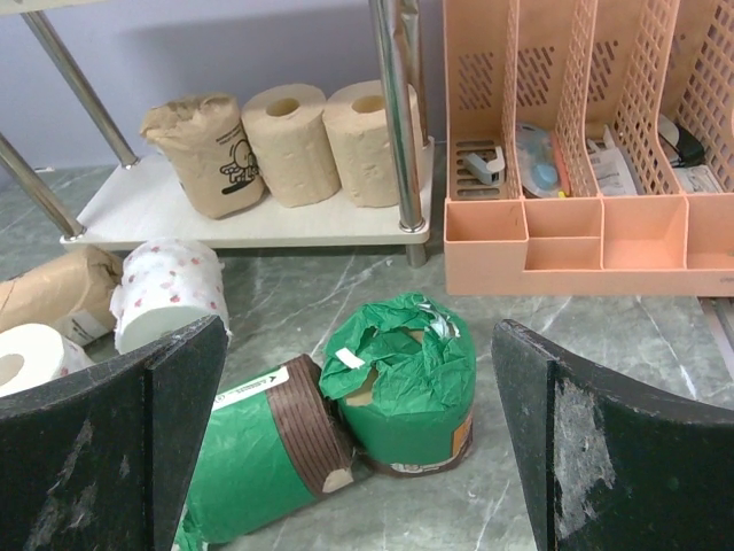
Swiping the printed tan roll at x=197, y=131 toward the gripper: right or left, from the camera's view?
Right
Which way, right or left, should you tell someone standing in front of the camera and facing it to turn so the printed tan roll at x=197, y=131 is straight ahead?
Right
